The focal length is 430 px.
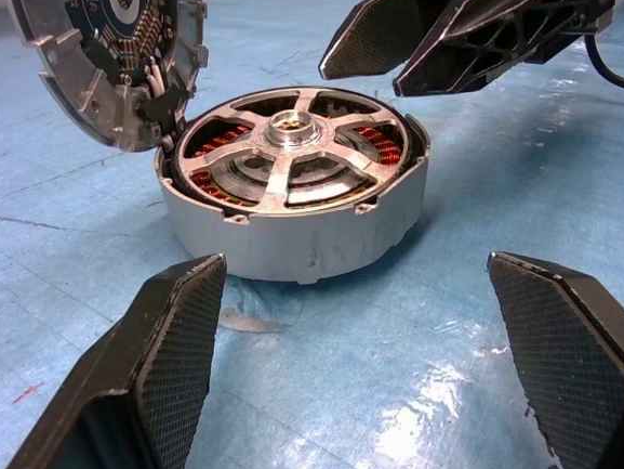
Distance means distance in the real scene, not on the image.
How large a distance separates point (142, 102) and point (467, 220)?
0.120 m

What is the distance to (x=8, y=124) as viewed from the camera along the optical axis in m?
0.237

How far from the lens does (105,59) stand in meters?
0.115

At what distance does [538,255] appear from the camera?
5.62 inches

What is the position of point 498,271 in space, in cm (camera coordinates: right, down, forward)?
(4.6, 0.9, 10.3)

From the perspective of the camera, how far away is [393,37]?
0.170m

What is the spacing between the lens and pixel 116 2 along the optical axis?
0.390 ft

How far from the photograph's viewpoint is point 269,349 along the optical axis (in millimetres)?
115

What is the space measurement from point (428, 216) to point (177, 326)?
4.46 inches

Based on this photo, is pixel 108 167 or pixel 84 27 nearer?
pixel 84 27

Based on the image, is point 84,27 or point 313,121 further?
point 313,121

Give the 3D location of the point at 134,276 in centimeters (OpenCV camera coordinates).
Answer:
(-5.7, 1.4, 13.7)

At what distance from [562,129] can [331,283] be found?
6.68 inches

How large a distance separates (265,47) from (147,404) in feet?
1.124

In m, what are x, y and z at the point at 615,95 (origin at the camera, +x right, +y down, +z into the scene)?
(0.191, -0.087, 0.256)

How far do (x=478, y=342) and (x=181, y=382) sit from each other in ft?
0.262

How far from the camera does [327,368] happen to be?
0.110 meters

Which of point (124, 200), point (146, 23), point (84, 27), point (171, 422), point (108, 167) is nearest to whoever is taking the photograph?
point (171, 422)

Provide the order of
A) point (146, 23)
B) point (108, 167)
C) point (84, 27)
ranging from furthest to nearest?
1. point (108, 167)
2. point (146, 23)
3. point (84, 27)

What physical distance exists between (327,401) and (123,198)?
119mm

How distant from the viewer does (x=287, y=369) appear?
0.110 meters

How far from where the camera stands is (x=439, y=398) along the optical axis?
0.339 ft
